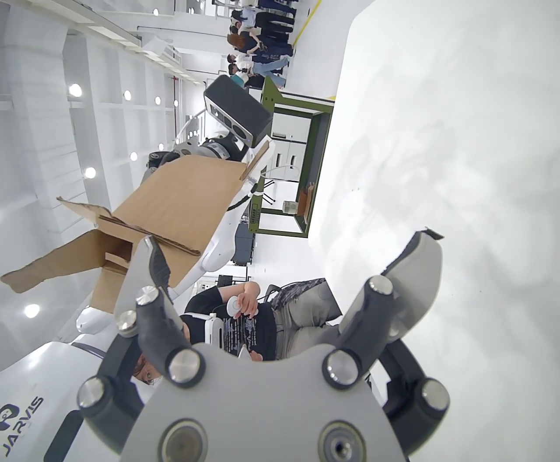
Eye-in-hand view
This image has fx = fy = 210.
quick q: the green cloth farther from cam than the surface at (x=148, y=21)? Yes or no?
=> I can't find the green cloth in this picture.
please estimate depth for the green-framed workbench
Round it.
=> Depth: 1.2 m.
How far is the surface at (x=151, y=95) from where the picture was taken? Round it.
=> About 5.4 m from the camera.
